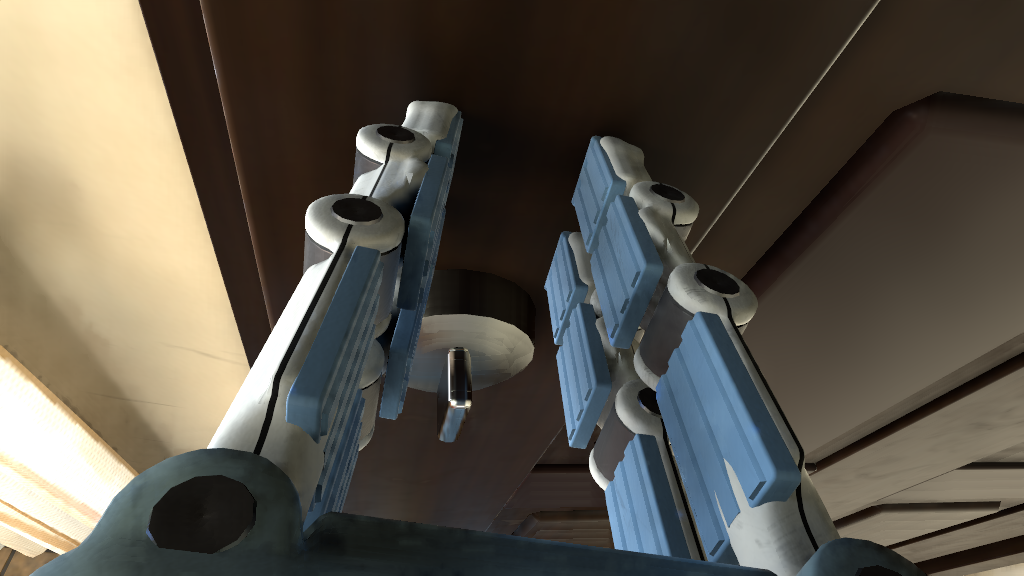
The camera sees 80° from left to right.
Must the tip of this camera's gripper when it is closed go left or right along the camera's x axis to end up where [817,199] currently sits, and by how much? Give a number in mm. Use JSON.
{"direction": "right", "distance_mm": 96}

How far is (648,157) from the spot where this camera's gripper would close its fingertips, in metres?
0.047

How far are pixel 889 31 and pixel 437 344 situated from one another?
0.148 meters

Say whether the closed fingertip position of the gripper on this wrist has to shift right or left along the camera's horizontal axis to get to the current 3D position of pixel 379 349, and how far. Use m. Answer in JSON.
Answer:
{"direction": "left", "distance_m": 0.023}

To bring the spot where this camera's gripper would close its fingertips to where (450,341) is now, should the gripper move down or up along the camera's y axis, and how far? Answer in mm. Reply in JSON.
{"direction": "down", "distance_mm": 29}

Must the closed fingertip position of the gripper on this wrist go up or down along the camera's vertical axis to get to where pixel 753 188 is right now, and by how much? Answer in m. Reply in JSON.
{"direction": "up", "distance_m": 0.019}

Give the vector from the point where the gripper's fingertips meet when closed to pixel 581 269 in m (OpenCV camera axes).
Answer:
(0.018, 0.007, 0.005)

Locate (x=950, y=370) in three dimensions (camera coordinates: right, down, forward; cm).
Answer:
(21.1, 4.0, 29.5)

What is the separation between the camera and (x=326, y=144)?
15.2 cm

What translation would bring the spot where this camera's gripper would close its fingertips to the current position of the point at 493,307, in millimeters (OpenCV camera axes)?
(-5, 18, 50)

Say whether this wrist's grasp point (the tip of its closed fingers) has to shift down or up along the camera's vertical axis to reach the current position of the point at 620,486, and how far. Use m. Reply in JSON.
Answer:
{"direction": "down", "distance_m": 0.048}

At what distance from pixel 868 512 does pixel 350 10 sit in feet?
2.122

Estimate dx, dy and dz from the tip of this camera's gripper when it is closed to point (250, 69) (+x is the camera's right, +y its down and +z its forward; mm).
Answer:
(-56, -36, -16)

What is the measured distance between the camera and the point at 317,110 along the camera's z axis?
0.469 ft

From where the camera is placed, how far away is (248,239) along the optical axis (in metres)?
0.359

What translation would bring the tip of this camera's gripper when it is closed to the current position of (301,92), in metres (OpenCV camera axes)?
(-0.047, -0.033, -0.010)

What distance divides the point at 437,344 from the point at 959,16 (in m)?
0.162

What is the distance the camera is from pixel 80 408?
64.4 cm

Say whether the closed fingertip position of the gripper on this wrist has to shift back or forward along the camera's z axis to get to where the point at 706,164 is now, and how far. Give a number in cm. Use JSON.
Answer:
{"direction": "forward", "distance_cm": 1.9}

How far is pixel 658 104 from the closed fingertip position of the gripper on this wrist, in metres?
0.049
